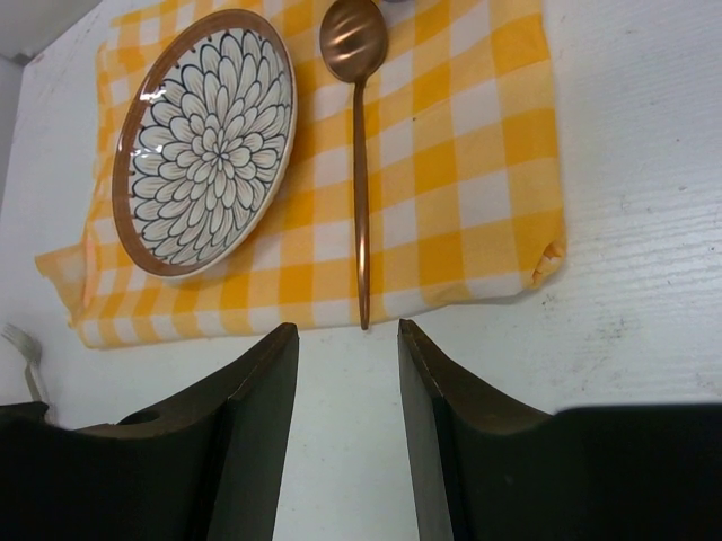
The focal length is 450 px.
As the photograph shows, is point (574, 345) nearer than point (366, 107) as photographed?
Yes

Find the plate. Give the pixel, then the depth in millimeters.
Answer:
[205,140], 364 millimeters

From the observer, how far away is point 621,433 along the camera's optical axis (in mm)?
32

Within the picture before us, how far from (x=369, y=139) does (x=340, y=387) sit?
0.15 meters

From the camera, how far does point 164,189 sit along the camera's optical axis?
38.1cm

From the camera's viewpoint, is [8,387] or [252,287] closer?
[252,287]

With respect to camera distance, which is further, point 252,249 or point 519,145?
point 252,249

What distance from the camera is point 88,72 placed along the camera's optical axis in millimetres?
544

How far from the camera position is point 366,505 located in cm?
24.8

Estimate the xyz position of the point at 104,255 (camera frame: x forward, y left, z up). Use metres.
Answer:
(0.422, 0.247, 0.018)

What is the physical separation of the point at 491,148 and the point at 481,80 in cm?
3.9

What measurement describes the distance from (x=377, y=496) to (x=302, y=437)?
0.198ft

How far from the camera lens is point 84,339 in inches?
16.18

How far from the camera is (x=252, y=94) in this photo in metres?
0.34

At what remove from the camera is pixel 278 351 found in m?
0.11

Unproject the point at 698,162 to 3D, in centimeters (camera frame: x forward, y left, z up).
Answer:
(19.0, -14.4, 4.8)

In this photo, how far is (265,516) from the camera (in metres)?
0.10

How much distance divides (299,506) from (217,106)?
30.5 centimetres
